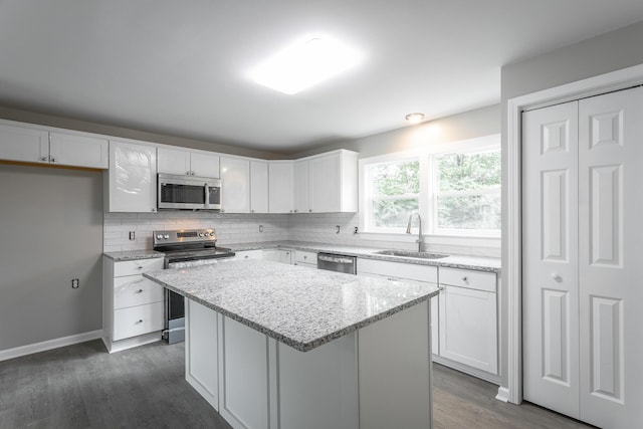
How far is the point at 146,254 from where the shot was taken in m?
3.43

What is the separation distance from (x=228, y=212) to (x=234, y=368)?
283 centimetres

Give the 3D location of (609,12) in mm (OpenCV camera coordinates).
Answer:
(1518, -1065, 1704)

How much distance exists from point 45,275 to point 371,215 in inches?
145

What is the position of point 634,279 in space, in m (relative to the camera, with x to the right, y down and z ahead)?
(1.80, 0.38, 1.86)

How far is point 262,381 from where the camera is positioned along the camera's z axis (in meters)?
1.71

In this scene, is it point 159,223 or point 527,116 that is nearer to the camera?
point 527,116

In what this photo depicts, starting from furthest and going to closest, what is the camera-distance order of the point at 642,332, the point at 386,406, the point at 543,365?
the point at 543,365 → the point at 642,332 → the point at 386,406

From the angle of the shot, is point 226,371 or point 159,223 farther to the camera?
point 159,223

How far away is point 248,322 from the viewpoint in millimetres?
1259

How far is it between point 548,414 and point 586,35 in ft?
7.89

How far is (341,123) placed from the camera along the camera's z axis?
12.0 feet

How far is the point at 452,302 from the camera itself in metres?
2.75

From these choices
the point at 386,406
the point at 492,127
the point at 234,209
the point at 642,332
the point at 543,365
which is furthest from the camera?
the point at 234,209

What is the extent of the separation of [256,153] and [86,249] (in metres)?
2.60

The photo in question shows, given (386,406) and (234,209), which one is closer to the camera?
(386,406)

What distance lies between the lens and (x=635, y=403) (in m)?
1.86

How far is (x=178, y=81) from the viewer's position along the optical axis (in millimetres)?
2514

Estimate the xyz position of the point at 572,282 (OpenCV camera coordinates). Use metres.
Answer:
(1.61, 0.44, 2.08)

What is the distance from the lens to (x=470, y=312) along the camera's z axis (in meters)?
2.65

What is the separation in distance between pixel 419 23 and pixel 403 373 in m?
1.84

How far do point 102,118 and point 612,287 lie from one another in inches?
178

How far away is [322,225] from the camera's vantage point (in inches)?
193
